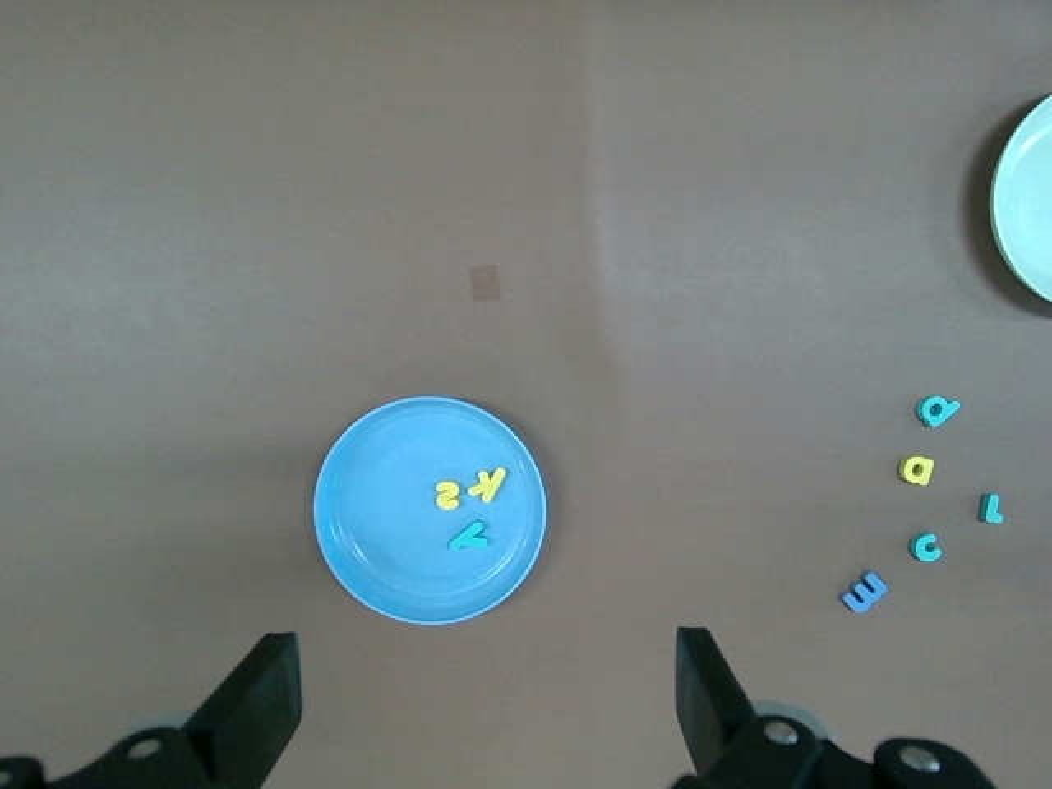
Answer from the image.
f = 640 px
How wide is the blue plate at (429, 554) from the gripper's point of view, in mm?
It's about 196 millimeters across.
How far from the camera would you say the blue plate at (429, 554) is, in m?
Depth: 0.564 meters.
